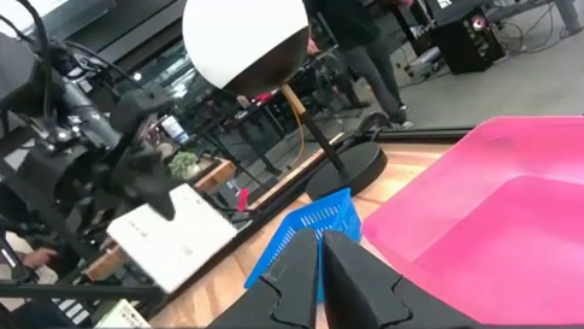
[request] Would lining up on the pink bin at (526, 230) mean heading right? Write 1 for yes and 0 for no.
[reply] 1
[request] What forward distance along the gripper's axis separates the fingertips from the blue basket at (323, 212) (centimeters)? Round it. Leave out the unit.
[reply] 39
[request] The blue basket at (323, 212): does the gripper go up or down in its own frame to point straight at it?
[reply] down
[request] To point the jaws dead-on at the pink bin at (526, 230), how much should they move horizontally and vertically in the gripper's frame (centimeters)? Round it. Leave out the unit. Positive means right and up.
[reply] 20, -10
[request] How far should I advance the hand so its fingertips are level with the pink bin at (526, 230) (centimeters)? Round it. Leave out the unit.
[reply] 21
